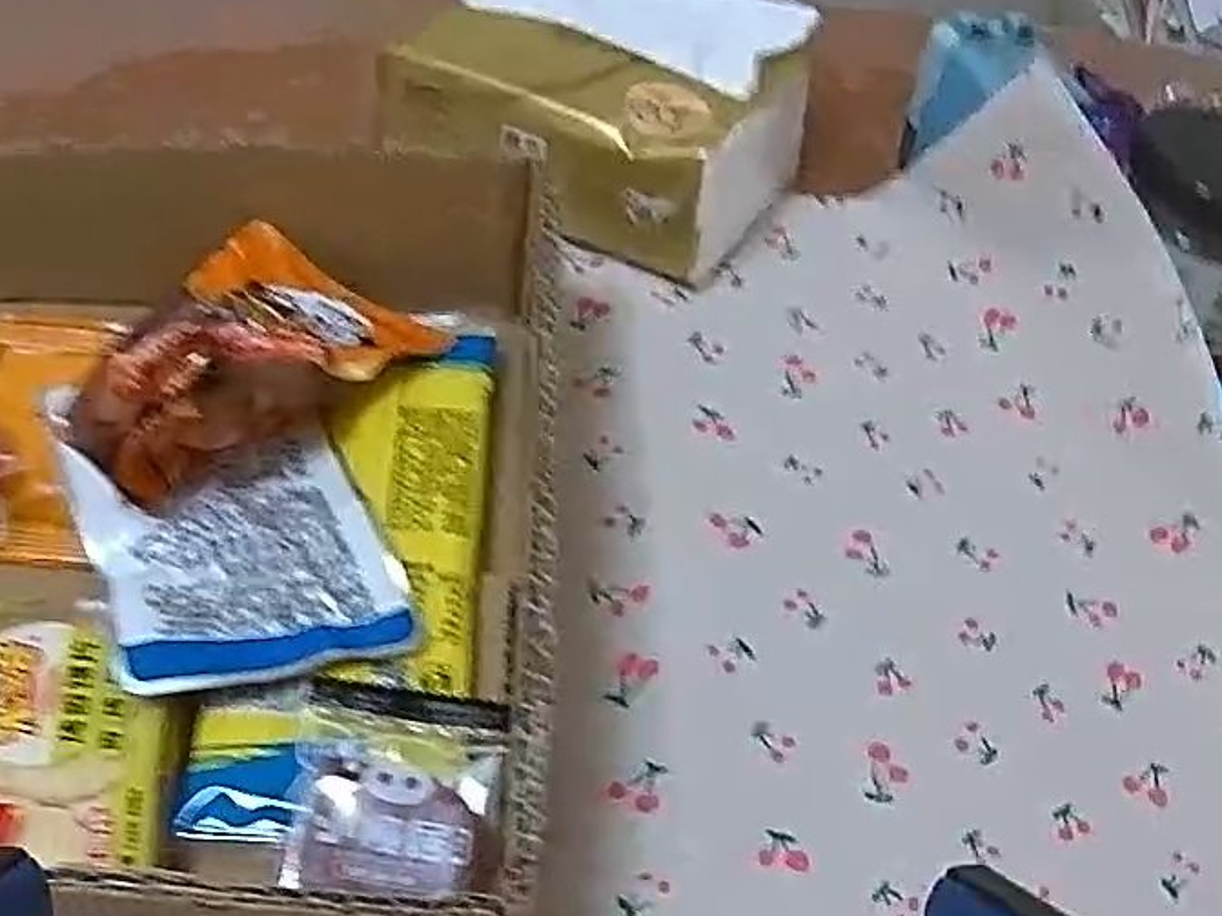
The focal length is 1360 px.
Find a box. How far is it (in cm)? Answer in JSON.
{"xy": [665, 173], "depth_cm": 44.1}
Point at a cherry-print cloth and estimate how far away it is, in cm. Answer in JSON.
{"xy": [918, 576], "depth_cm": 39.4}
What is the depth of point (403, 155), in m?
0.400
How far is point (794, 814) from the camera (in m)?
0.341
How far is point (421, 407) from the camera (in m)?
0.388
